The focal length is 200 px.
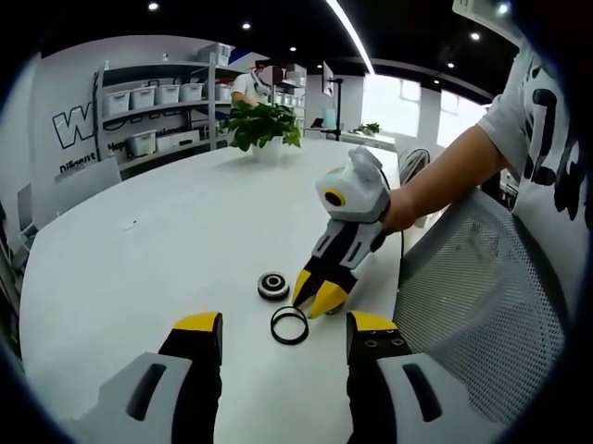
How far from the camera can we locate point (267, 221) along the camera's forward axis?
1.395 ft

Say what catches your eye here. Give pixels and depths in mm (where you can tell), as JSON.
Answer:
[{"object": "ring", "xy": [289, 326]}, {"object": "mesh chair", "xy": [473, 278]}, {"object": "loose wheel", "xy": [273, 286], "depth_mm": 245}]

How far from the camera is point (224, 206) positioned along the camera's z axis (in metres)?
0.479

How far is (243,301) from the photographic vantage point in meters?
0.244

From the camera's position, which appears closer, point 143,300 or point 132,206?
point 143,300

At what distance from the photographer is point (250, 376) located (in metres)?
0.156

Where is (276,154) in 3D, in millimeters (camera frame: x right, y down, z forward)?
(-76, -334, 878)

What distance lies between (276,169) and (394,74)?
558.0cm

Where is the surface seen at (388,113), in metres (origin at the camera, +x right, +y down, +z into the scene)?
(2.634, -3.072, 4.275)

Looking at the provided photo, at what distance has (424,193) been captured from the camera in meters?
0.237

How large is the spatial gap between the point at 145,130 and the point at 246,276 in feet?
9.086

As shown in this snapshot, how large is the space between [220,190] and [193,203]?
11.3 centimetres

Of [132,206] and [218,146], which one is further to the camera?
[218,146]

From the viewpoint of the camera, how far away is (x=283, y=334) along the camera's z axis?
8.09 inches

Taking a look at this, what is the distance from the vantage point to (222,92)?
7.005ft

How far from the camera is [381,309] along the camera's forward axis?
23.4 cm

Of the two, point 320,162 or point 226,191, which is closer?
point 226,191

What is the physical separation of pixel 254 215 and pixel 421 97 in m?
5.888
